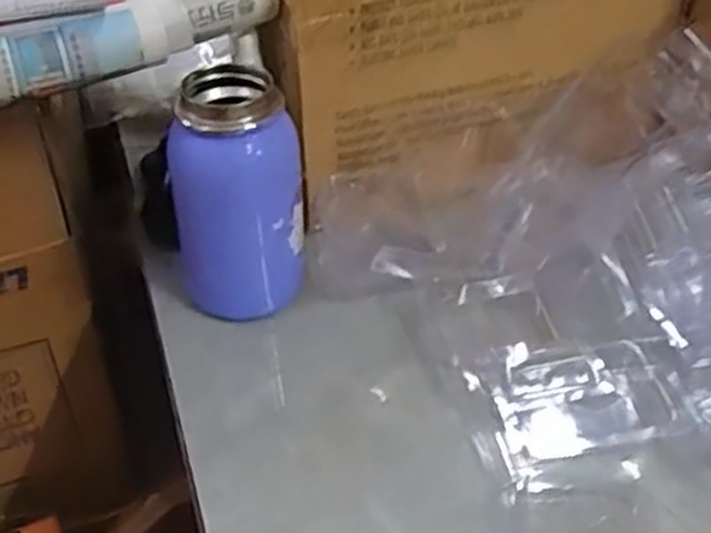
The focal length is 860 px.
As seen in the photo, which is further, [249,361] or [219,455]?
[249,361]

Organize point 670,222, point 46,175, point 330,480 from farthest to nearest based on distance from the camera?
point 46,175 → point 670,222 → point 330,480

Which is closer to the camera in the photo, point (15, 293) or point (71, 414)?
point (15, 293)

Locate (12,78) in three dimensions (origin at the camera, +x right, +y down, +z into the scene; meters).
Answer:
(-0.183, -0.101, 0.452)

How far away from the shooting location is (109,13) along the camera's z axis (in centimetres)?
47.8

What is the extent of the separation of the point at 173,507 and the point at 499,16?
0.467 meters

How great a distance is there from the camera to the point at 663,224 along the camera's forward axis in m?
0.543

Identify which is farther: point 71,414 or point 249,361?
point 71,414

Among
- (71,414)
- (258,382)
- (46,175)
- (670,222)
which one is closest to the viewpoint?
(258,382)

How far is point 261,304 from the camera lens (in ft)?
1.723

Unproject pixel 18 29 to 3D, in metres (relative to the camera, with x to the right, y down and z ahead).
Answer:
(-0.183, -0.129, 0.459)

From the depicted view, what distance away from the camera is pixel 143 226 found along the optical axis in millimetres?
604

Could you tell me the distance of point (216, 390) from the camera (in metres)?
0.486

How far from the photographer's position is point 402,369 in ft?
1.642

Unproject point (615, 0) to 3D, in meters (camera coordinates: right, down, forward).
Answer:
(0.171, -0.176, 0.579)

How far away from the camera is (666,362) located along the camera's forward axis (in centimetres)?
48.4

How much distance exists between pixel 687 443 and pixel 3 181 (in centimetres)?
46.6

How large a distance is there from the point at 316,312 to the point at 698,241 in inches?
9.38

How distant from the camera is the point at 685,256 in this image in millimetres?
537

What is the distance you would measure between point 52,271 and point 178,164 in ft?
0.689

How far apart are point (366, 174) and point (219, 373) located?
0.179m

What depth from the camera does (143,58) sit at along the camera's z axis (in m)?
0.491

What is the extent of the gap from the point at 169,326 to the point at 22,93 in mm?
162
